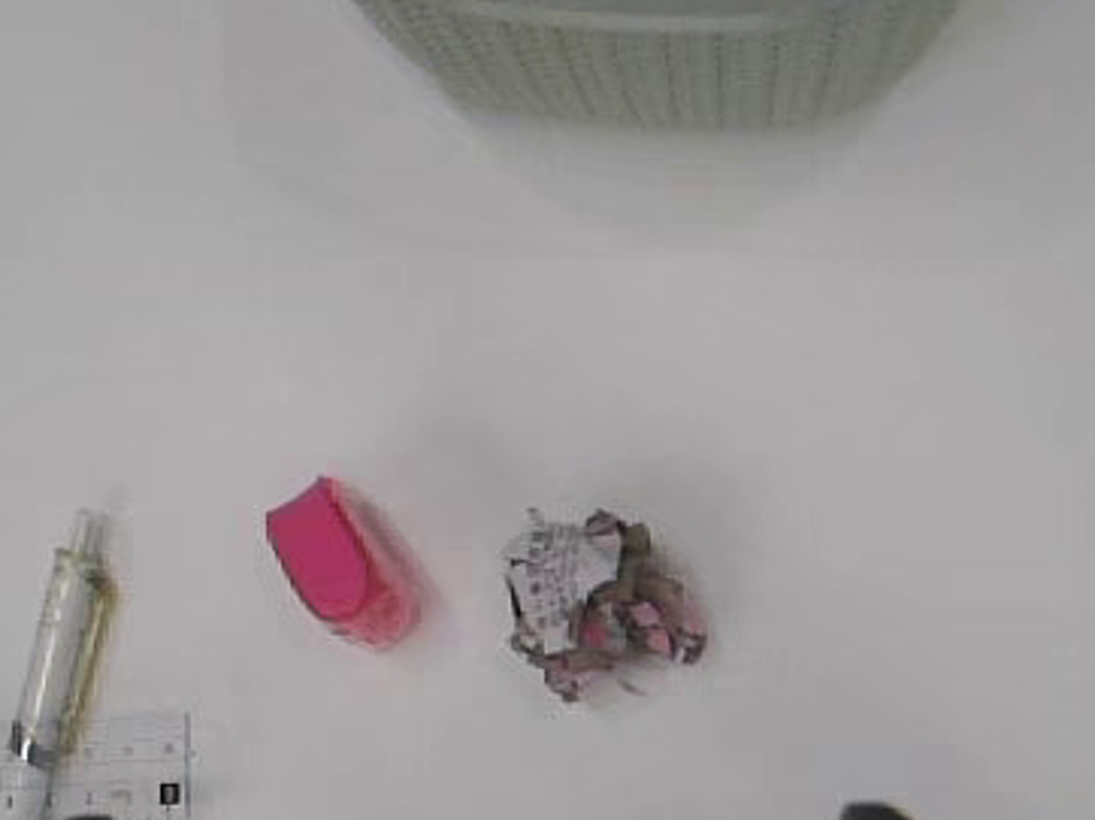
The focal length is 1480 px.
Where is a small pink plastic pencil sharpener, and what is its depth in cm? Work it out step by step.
Location: (346, 576)
Opposite edges: (297, 501), (394, 644)
Size in the image = sqrt((394 - 297)**2 + (644 - 501)**2) = 173 px
Real size ~ 4.0 cm
Depth = focal length * real size / size in the image = 1480 * 4.0 / 173 = 34.2 cm
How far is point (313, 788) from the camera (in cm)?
35.4
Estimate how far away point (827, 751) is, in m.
0.33
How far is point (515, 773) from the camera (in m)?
0.34
